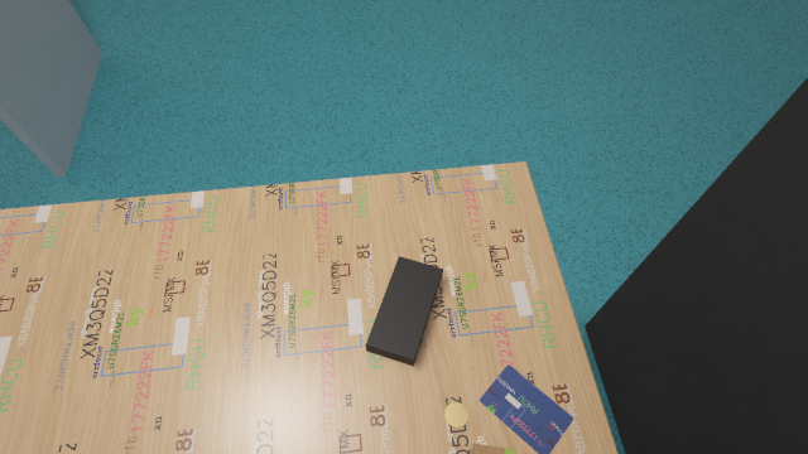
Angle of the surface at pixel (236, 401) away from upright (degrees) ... 90
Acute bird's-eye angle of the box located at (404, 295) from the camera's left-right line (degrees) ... 72
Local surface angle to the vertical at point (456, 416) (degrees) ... 90
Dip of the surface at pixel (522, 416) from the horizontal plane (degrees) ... 0
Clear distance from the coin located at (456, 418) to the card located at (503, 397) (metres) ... 0.017
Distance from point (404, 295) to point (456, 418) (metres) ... 0.143
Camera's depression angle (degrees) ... 59
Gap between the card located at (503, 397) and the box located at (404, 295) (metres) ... 0.079
